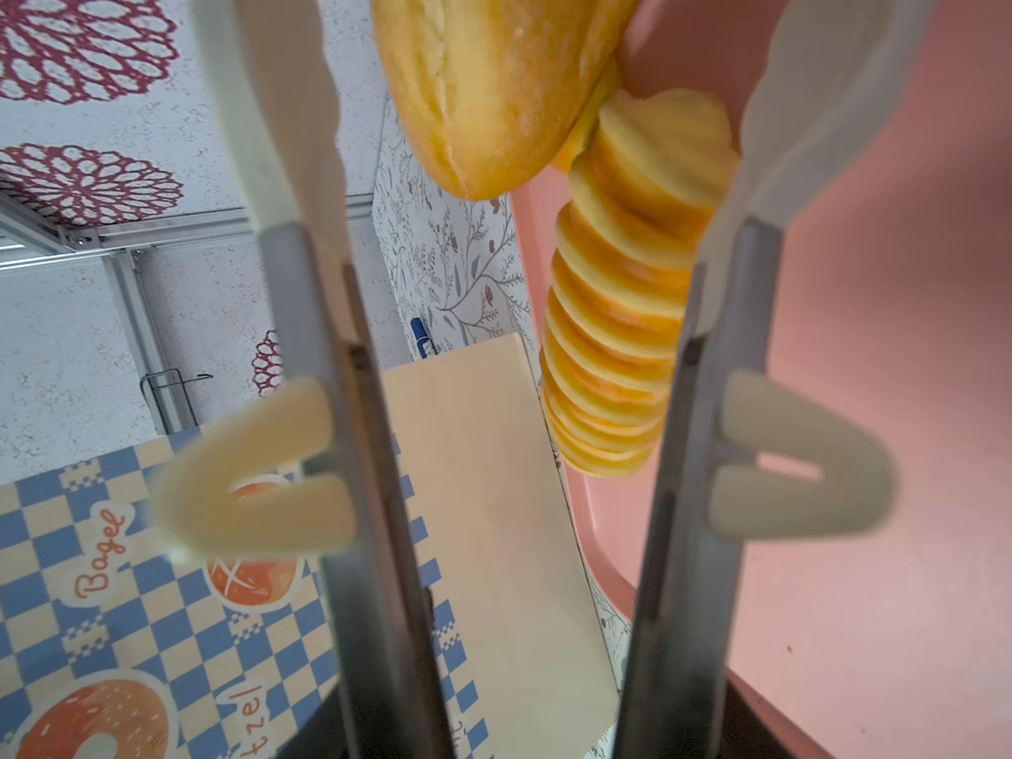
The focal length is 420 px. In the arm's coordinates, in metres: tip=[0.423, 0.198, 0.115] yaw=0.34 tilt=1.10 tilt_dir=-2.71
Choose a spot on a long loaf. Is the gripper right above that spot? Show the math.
Long loaf: at (491, 86)
Going straight down, the gripper lands at: (796, 465)
Gap right in the image ≈ -0.071 m
Gap up in the image ≈ 0.094 m
Image right, in the arm's axes = (cos(yaw), sin(yaw)) = (cos(0.34), sin(0.34)) = (0.943, 0.333)
Image up, in the arm's axes = (-sin(yaw), cos(yaw)) = (-0.333, 0.943)
Move = gap right × image right + gap up × image up = -0.071 × (0.943, 0.333) + 0.094 × (-0.333, 0.943) = (-0.098, 0.065) m
New position = tip + move = (0.423, 0.198) + (-0.098, 0.065) = (0.325, 0.263) m
Distance to move = √((-0.098)² + 0.065²) = 0.118 m
Lined up (within 0.02 m)? 0.118 ≥ 0.02, so no
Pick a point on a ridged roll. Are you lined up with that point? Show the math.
Ridged roll: at (619, 315)
Going straight down, the gripper lands at: (796, 465)
Gap right in the image ≈ -0.046 m
Gap up in the image ≈ 0.037 m
Image right, in the arm's axes = (cos(yaw), sin(yaw)) = (cos(0.34), sin(0.34)) = (0.943, 0.333)
Image up, in the arm's axes = (-sin(yaw), cos(yaw)) = (-0.333, 0.943)
Move = gap right × image right + gap up × image up = -0.046 × (0.943, 0.333) + 0.037 × (-0.333, 0.943) = (-0.056, 0.020) m
New position = tip + move = (0.423, 0.198) + (-0.056, 0.020) = (0.367, 0.218) m
Distance to move = √((-0.056)² + 0.020²) = 0.059 m
Lined up (within 0.02 m)? 0.059 ≥ 0.02, so no
